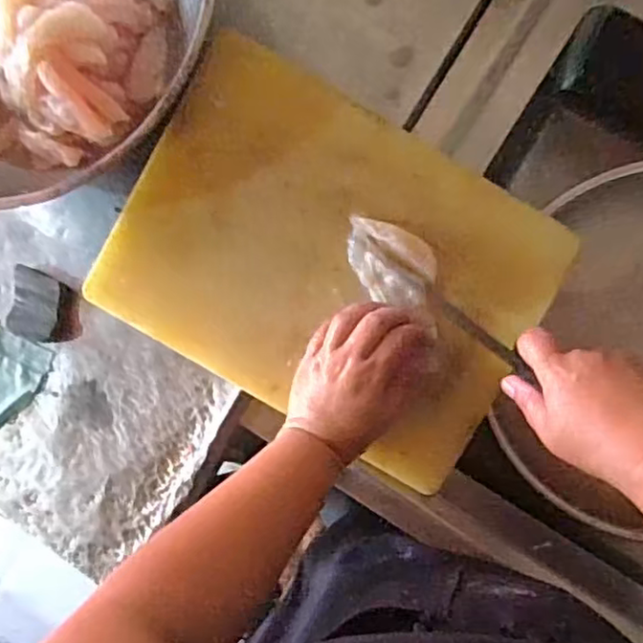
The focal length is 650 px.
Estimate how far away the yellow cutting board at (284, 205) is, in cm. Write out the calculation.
Edges: (144, 167), (503, 376)
Physical size: about 36.0 cm
Size in pixels = sqrt((503 - 144)^2 + (376 - 167)^2) = 415 px
Distance from the camera = focal length * physical size / size in pixels = 650 * 36.0 / 415 = 56.4 cm
